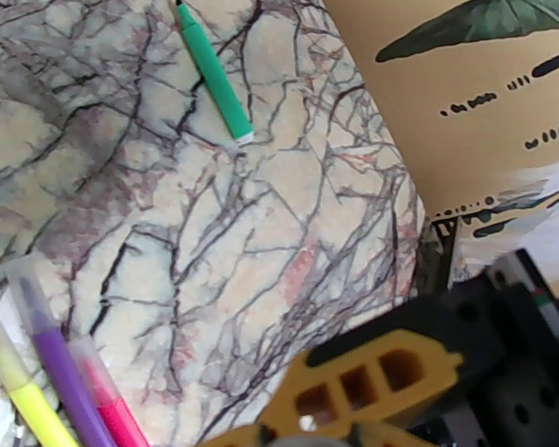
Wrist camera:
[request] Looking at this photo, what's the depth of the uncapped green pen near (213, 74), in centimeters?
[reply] 36.7
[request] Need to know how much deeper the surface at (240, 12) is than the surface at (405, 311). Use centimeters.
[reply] 30.8
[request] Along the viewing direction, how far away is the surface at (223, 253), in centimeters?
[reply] 34.8
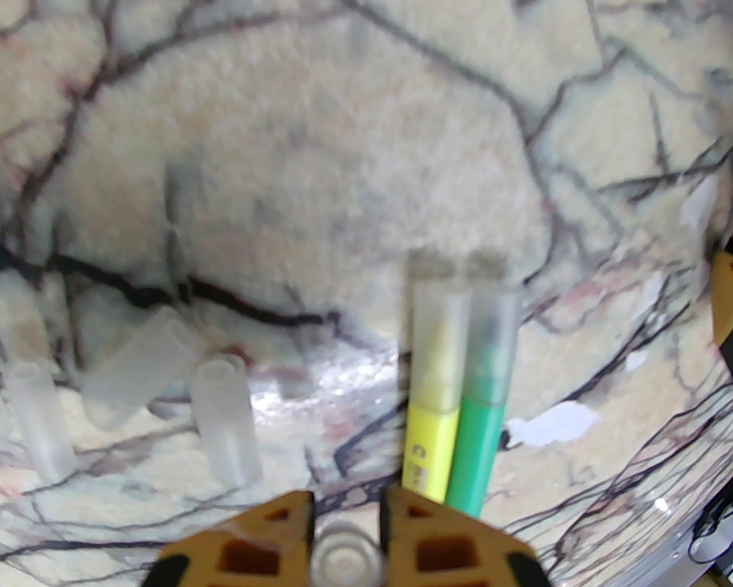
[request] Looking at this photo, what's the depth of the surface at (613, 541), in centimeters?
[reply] 23.6
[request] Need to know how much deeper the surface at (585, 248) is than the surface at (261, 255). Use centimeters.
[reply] 2.8
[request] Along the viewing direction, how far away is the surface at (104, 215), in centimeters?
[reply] 9.2
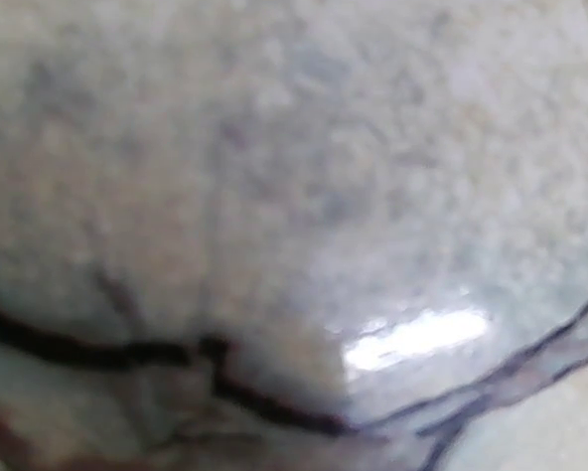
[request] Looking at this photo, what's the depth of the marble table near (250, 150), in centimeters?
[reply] 6.7
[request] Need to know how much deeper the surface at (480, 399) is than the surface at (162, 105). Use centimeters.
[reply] 2.6
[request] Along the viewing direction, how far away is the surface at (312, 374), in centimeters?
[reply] 7.8
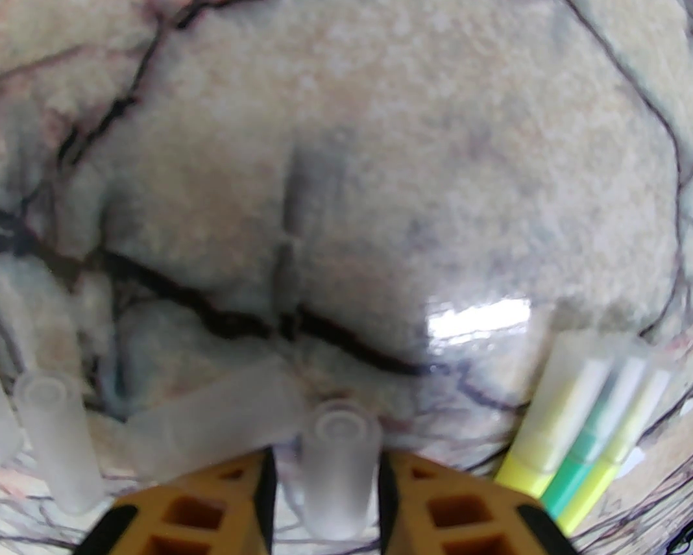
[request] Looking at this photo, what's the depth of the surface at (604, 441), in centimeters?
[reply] 9.6
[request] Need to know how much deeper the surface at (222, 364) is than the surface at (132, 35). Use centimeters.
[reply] 2.7
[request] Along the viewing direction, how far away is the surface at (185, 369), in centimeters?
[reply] 7.8
